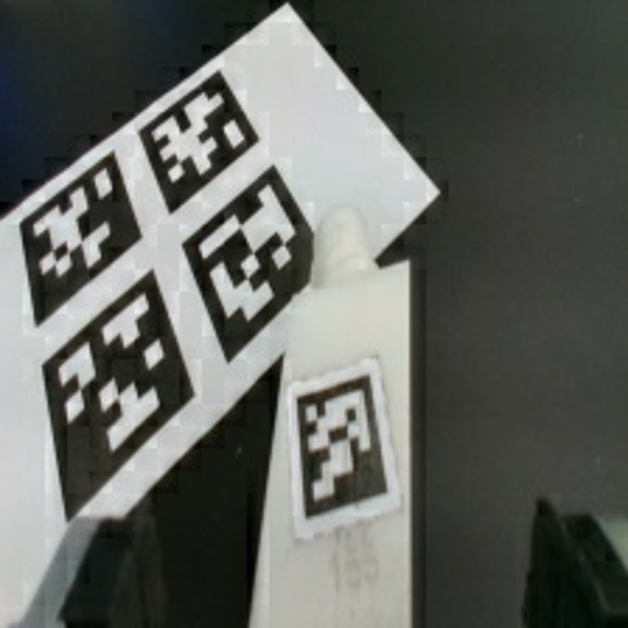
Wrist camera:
Edge to edge, how wide is the square black-and-white tag at (340,449)? A rough figure will do. Spell it out.
=> twenty-three millimetres
depth of the square black-and-white tag at (340,449)
A rough figure will do. Spell it out.
=> one hundred eight millimetres
